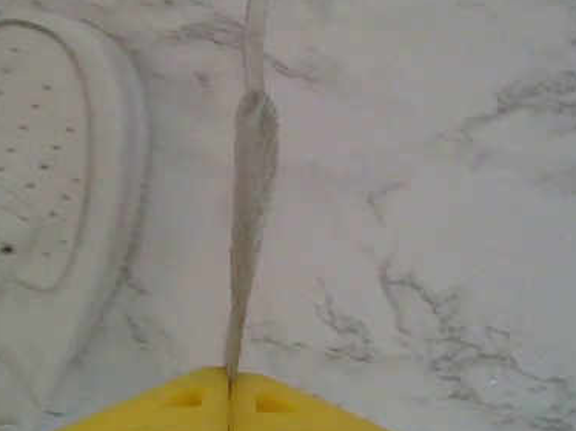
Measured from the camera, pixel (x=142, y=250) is 24.1 cm away.
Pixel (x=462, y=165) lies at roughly 23.8 cm from the camera.
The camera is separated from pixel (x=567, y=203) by 23.6 cm.
